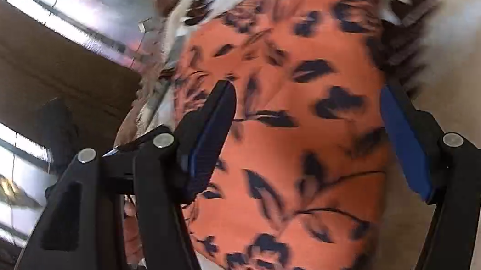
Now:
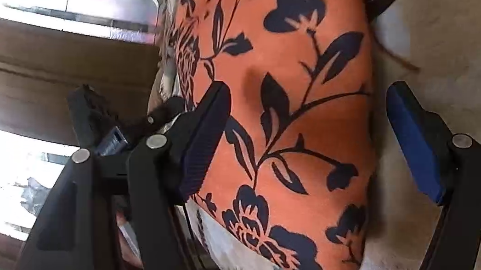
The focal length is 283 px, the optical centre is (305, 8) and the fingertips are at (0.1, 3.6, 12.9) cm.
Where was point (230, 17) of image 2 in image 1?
[272, 93]
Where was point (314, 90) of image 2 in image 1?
[349, 167]
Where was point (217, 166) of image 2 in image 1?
[231, 214]
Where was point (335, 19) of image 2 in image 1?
[371, 112]
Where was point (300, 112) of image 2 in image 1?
[336, 182]
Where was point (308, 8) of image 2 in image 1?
[353, 100]
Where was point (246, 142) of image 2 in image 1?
[276, 200]
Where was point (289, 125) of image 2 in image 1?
[325, 191]
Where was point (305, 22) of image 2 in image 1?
[349, 115]
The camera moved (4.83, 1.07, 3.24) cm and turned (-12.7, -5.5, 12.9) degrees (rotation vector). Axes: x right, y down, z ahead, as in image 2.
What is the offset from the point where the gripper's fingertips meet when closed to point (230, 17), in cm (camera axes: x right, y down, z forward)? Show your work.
Match in image 1: (272, 93)
Lens distortion: small
Without the rotation = (272, 93) rotated by (12.7, 5.5, -12.9) degrees = (312, 30)
Disparity in x = 312 - 230 = 82 px
Pixels from centre = 312 - 305 = 7 px
Depth = (focal length · move right - pixels from centre · move ahead) / disparity = (283 · 4.83 - 7 · 3.24) / 82 = (1366.89 - 22.68) / 82 = 1344.21 / 82 = 16.4 cm
Right of the camera = (x - centre x) · depth / focal length = (230 - 305) · 16.4 / 283 = -4.3 cm
Down from the camera = (y - centre y) · depth / focal length = (17 - 8) · 16.4 / 283 = 0.5 cm
From the fingertips = (right, down, depth) - fingertips = (-4.3, 0.5, 16.4) - (0.1, 3.6, 12.9) = (-4.4, -3.1, 3.5) cm
Between the fingers? no
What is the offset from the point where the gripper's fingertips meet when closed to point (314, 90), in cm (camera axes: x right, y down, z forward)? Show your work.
Match in image 1: (349, 167)
Lens distortion: too large to triangulate
Depth ≈ 11.6 cm
Right of the camera = (x - centre x) · depth / focal length = (314 - 305) · 11.6 / 283 = 0.4 cm
Down from the camera = (y - centre y) · depth / focal length = (90 - 8) · 11.6 / 283 = 3.4 cm
From the fingertips = (right, down, depth) - fingertips = (0.4, 3.4, 11.6) - (0.1, 3.6, 12.9) = (0.3, -0.2, -1.3) cm
Between the fingers? yes
